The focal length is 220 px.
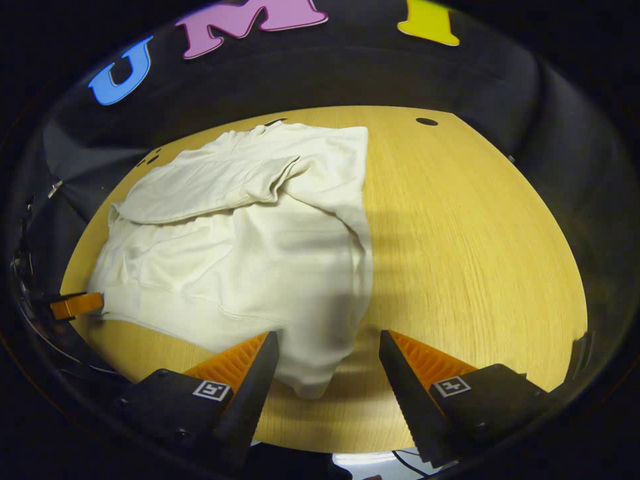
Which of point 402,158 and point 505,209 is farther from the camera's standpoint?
point 402,158

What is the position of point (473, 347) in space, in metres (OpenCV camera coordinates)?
(0.132, 0.105, 0.127)

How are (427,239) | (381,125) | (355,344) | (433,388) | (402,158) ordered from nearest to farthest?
(433,388) → (355,344) → (427,239) → (402,158) → (381,125)

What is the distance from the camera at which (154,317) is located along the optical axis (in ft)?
0.570

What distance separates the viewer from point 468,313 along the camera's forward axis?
0.148 metres

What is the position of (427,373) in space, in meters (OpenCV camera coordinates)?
(0.052, 0.074, 0.076)

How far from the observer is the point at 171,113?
1.479ft

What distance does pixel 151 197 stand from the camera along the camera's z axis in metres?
0.330

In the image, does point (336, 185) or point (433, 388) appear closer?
point (433, 388)

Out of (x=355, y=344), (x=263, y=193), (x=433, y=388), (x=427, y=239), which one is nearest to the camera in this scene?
(x=433, y=388)

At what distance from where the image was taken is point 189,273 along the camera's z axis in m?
0.207

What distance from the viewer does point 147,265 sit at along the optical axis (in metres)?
0.214

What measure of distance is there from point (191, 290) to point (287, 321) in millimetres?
114

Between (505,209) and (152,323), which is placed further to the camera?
(505,209)

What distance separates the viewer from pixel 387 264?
192 millimetres

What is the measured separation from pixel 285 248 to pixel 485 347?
0.223m

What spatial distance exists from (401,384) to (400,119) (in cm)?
56.1

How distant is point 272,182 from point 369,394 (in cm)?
26.1

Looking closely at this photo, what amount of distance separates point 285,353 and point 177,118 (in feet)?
2.623

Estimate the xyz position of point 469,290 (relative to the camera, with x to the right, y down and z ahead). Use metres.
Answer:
(0.140, 0.053, 0.161)

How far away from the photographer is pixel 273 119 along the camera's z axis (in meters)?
0.499

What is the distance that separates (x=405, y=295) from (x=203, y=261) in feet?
0.694

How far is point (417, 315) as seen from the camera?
157 millimetres
